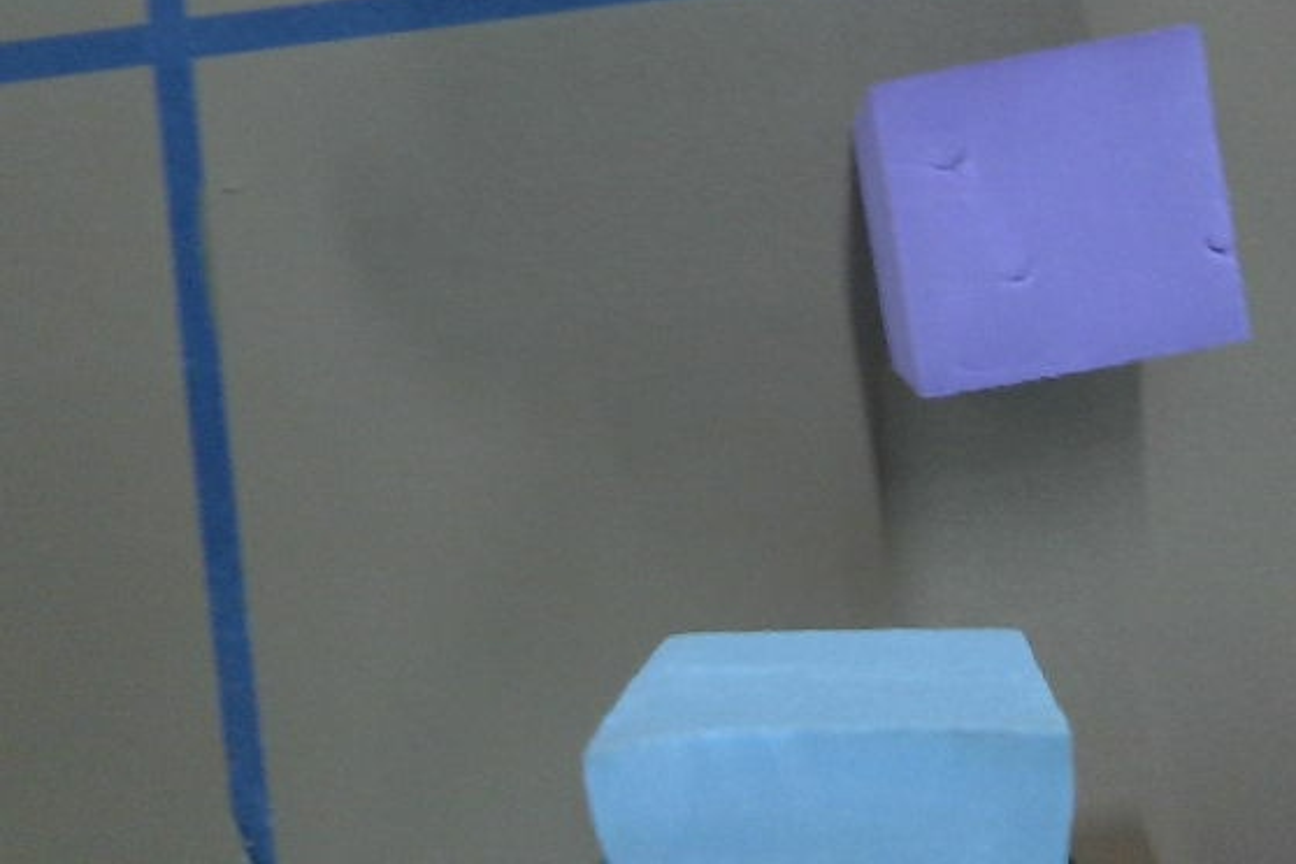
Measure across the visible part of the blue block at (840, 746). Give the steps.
Real size: about 6.1 cm
Endpoints: (588, 746), (1071, 746)
Size in the image = 1071 - 588 = 483 px
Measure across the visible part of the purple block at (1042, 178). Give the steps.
Real size: about 6.1 cm
Endpoints: (1021, 56), (1076, 370)
Size in the image = sqrt((1076 - 1021)^2 + (370 - 56)^2) = 319 px
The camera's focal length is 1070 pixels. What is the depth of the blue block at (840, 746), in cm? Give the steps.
Distance = focal length * real size / size in the image = 1070 * 6.1 / 483 = 13.5 cm
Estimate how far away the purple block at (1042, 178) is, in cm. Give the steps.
Distance = focal length * real size / size in the image = 1070 * 6.1 / 319 = 20.5 cm
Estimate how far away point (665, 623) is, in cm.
27.2
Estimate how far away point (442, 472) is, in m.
0.273
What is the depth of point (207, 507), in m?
0.276
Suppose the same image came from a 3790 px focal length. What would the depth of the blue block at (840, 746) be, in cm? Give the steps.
Distance = focal length * real size / size in the image = 3790 * 6.1 / 483 = 47.9 cm
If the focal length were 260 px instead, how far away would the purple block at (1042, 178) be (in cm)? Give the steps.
Distance = focal length * real size / size in the image = 260 * 6.1 / 319 = 5.0 cm
